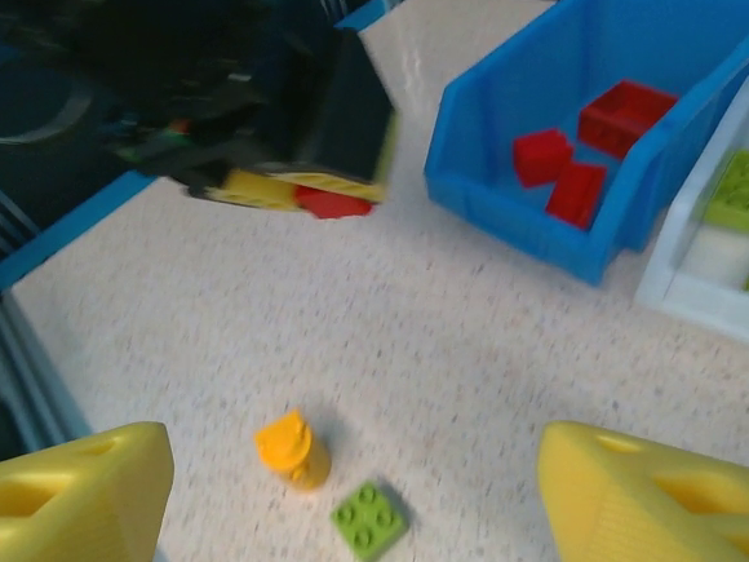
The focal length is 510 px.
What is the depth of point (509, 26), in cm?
62.3
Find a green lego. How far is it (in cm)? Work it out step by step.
Location: (367, 522)
Edge pixels: (347, 542), (389, 504)
Size in the image = √((389 − 347)² + (542 − 504)²) = 57 px
Real size ≈ 3.1 cm
Depth = focal length × real size / size in the image = 510 × 3.1 / 57 = 27.7 cm
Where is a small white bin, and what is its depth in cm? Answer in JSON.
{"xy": [700, 266], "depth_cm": 34.9}
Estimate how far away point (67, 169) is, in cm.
60.4
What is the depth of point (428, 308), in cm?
38.7
